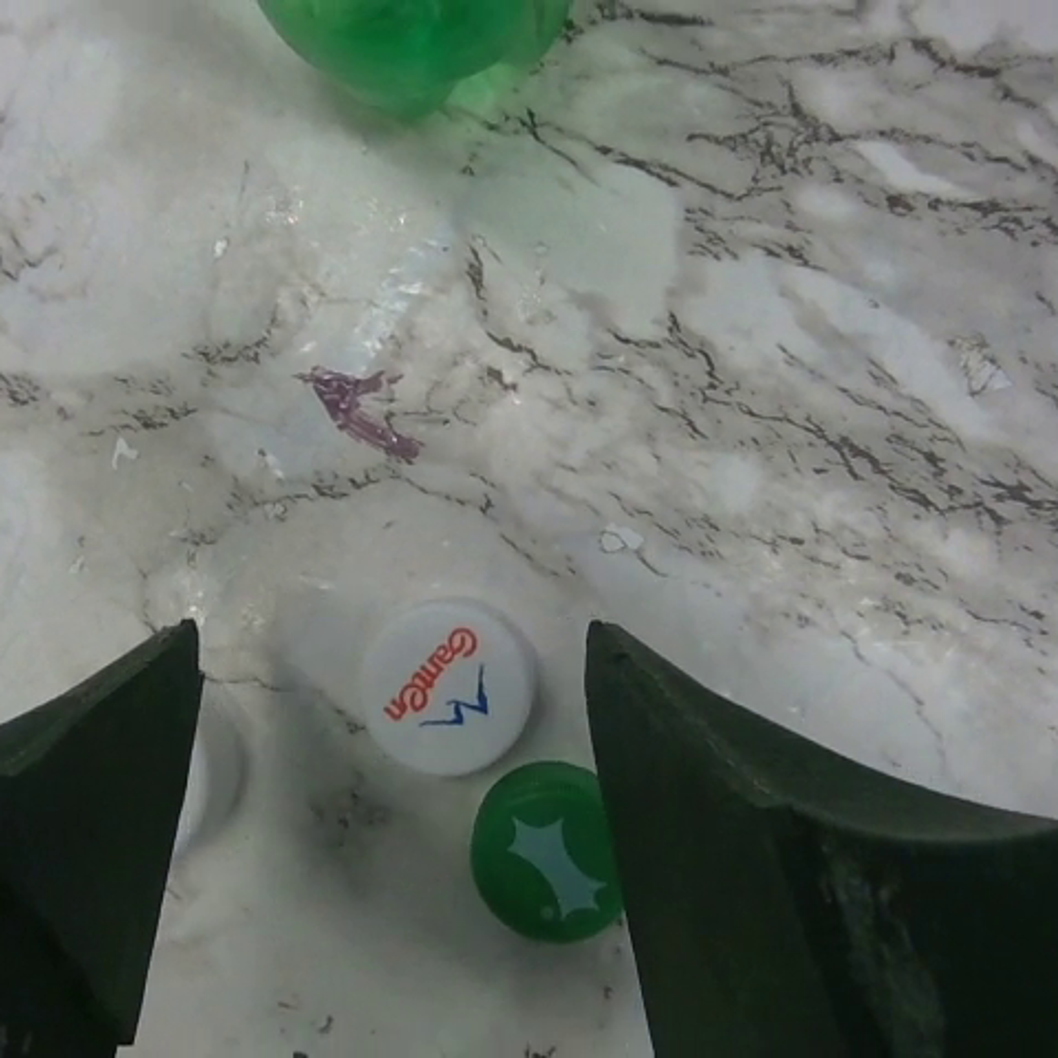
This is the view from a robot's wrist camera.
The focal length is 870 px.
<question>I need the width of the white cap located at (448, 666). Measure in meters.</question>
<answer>~0.031 m.</answer>
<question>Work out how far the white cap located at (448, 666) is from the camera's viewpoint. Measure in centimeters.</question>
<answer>~15.4 cm.</answer>
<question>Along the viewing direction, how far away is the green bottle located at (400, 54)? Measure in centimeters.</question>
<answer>~14.1 cm.</answer>
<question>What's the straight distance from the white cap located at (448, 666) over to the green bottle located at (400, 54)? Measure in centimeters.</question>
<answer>~10.3 cm.</answer>
